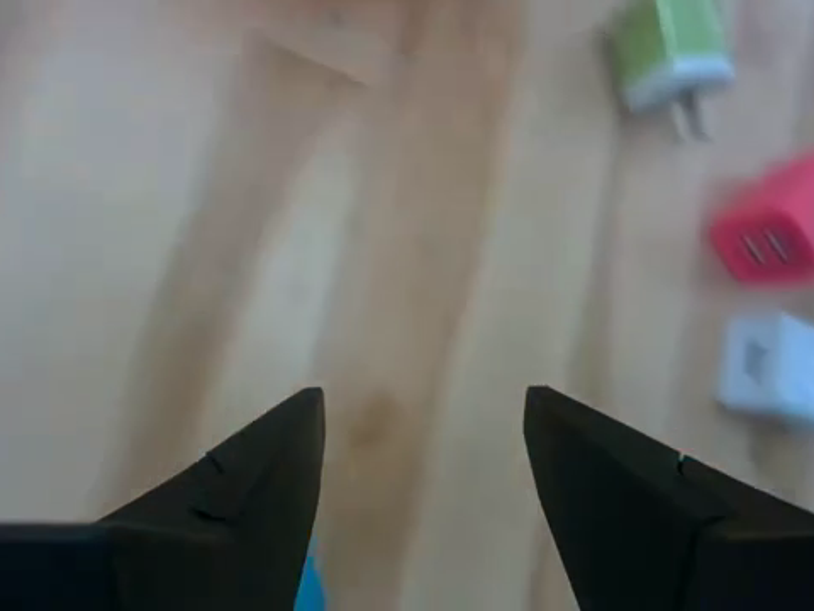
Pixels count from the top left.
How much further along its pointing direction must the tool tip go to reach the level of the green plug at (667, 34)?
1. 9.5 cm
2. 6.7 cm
1.
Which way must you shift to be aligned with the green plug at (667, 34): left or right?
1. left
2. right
2.
